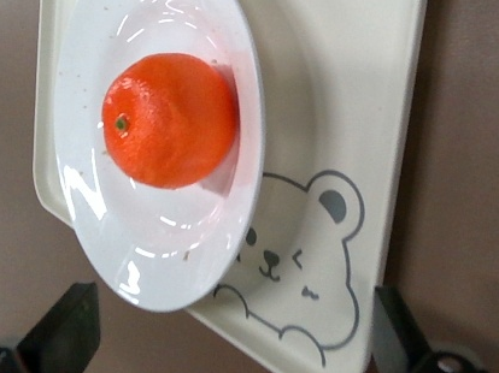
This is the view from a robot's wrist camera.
The forward offset of the tray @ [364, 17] from the gripper's fingertips along the gripper's axis is two inches.
The orange lies roughly four inches from the fingertips.
To line the gripper up with the tray, it needs to move two inches to the right.
Along the gripper's pointing direction, the plate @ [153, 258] lies ahead of the fingertips by five inches.
